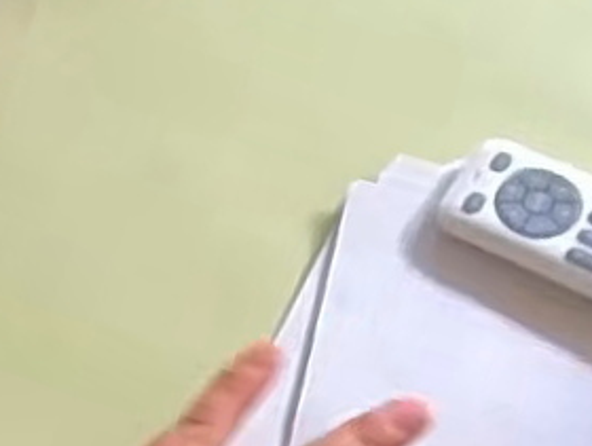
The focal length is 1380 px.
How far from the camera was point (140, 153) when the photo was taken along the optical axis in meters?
0.51

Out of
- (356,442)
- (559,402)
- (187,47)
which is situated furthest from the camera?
(187,47)

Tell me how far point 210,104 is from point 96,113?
42 mm

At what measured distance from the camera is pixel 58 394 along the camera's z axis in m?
0.48

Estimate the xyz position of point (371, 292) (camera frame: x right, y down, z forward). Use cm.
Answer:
(2.6, 2.4, 47.9)

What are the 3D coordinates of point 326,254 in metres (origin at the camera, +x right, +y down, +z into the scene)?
(0.011, 0.011, 0.488)

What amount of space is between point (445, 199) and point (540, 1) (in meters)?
0.12

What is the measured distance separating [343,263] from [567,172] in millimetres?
87

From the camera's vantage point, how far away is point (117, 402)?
0.48 m

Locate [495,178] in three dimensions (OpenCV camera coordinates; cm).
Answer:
(7.2, -1.6, 49.2)

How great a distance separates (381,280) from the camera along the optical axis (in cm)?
48.1

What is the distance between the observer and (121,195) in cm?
50.8

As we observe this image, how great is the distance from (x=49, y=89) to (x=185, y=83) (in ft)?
0.16

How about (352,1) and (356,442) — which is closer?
(356,442)

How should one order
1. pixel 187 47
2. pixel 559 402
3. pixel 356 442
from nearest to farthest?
pixel 356 442
pixel 559 402
pixel 187 47

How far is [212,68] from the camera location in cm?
52.8

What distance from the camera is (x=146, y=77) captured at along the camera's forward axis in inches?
20.54

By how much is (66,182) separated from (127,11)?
7.2 centimetres

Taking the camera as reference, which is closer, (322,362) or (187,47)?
(322,362)

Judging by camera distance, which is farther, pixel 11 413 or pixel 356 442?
pixel 11 413

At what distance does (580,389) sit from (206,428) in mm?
133

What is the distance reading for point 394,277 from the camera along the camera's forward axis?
0.48 m

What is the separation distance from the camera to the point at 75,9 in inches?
20.55
